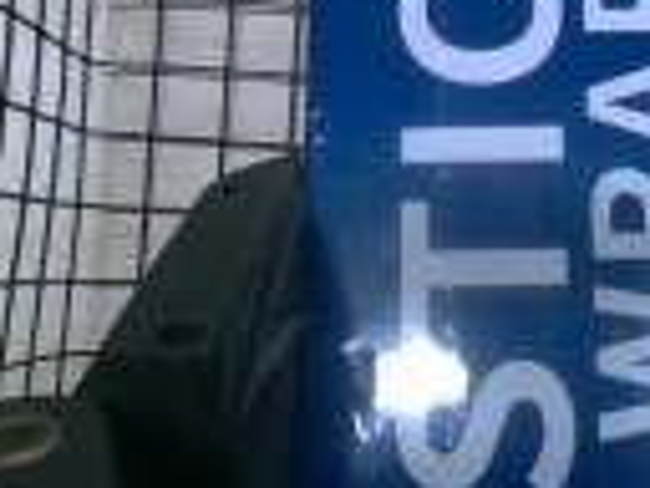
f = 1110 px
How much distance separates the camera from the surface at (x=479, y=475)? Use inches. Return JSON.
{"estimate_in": 2.9}
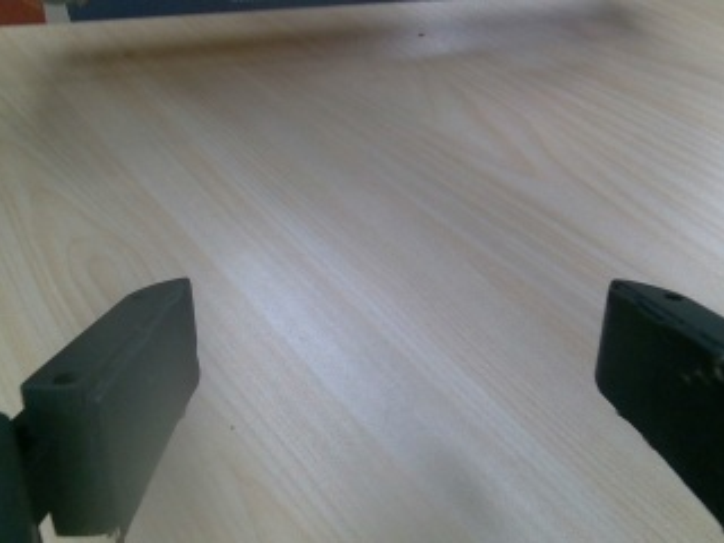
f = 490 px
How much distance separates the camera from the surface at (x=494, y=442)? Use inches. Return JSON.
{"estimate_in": 6.2}
